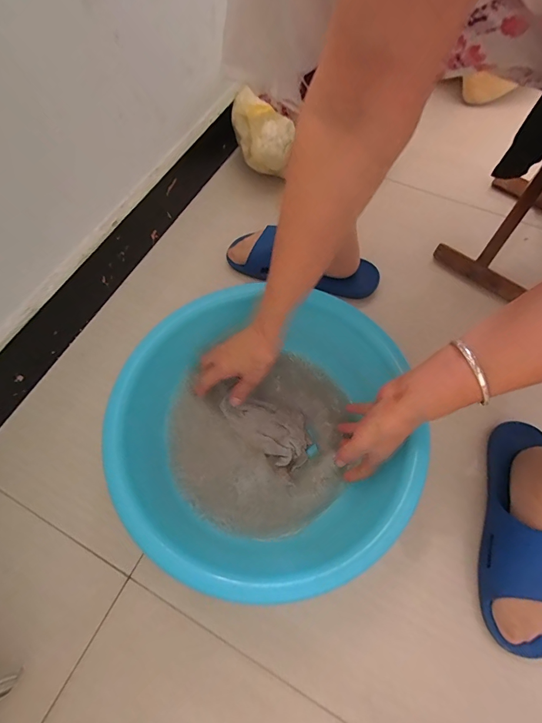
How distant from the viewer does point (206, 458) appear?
0.47 m

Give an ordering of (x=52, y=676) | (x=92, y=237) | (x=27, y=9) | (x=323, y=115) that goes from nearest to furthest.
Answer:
(x=323, y=115), (x=27, y=9), (x=52, y=676), (x=92, y=237)

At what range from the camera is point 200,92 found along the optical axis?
24.64 inches

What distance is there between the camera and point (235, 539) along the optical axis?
1.365ft

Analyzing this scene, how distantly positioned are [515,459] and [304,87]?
49.6cm

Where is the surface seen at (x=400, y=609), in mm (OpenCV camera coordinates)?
(150, 288, 419)

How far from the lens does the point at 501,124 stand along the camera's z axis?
68.2 cm

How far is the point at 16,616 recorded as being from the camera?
1.348 ft

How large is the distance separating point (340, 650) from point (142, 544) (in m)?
0.25

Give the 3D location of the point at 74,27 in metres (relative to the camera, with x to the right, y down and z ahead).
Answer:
(-0.216, -0.367, 0.395)

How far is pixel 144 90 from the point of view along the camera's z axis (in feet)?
1.75

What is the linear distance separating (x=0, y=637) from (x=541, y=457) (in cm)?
65.1

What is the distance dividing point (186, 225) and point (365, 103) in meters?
0.49

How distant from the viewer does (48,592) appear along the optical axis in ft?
1.40

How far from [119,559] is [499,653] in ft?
1.49

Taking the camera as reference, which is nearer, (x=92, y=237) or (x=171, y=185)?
(x=92, y=237)

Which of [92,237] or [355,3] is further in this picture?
[92,237]

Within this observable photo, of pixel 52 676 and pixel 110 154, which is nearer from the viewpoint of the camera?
pixel 52 676

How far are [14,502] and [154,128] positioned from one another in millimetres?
592

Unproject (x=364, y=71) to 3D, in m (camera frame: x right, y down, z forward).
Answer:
(0.061, -0.188, 0.233)

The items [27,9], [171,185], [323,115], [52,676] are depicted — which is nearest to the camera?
[323,115]

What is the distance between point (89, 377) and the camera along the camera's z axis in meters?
0.57

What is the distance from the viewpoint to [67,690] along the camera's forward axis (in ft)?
1.27
